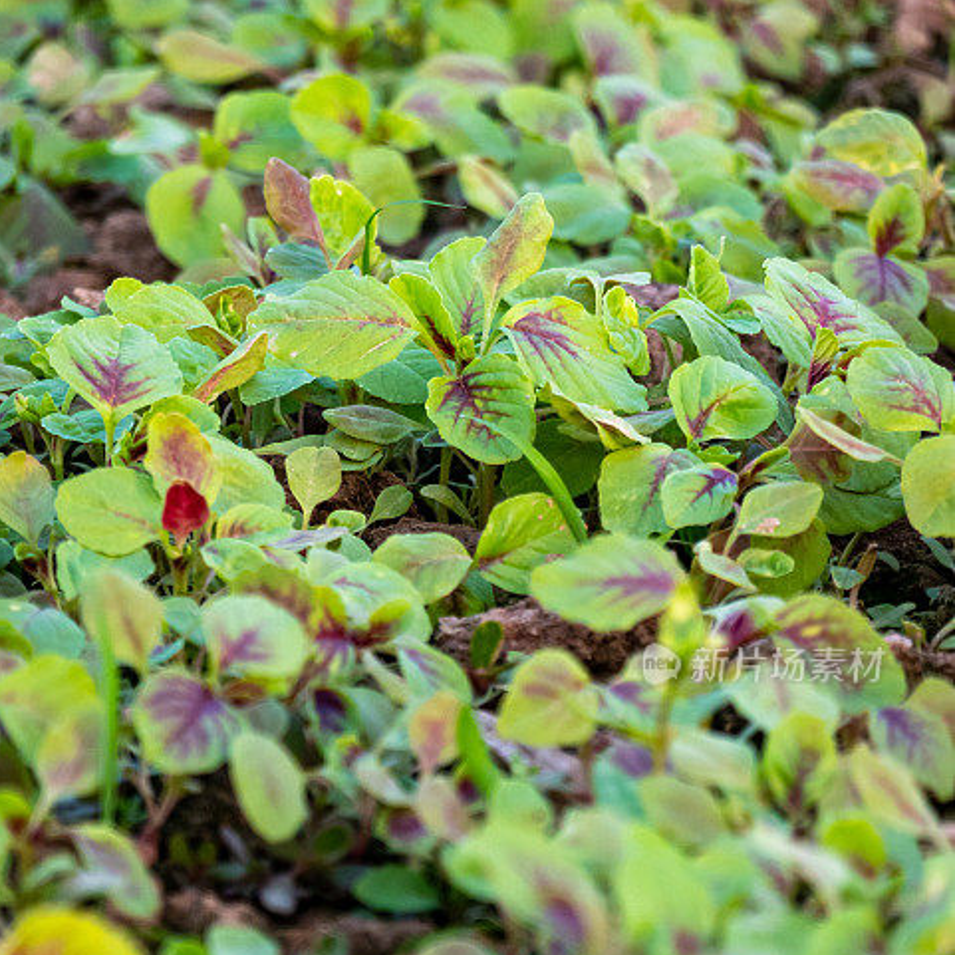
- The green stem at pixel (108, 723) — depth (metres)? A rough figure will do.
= 0.59
